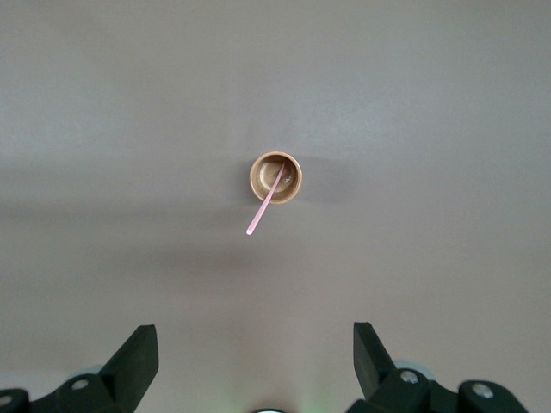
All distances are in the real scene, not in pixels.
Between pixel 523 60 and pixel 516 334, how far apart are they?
530 millimetres

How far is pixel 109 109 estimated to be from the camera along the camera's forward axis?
627 mm

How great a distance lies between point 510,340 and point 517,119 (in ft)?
1.446

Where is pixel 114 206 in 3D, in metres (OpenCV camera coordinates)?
(-0.323, -0.002, 0.656)

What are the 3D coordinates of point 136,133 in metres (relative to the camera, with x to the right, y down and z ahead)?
(-0.269, -0.142, 0.633)

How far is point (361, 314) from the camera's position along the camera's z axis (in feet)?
2.214

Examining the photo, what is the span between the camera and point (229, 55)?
1.991 feet

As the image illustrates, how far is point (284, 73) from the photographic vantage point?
1.998 ft

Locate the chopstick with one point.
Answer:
(261, 210)

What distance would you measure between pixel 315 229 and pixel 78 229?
473 mm

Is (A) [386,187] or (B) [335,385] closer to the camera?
(A) [386,187]

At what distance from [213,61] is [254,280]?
1.400 ft

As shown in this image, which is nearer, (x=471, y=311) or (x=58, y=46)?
(x=58, y=46)

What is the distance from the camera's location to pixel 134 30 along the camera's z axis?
605 millimetres

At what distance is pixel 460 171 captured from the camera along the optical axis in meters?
0.626

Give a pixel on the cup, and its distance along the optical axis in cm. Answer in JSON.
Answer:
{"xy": [256, 179], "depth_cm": 56.6}

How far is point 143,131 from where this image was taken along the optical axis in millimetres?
632

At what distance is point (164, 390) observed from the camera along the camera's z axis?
71.4 centimetres
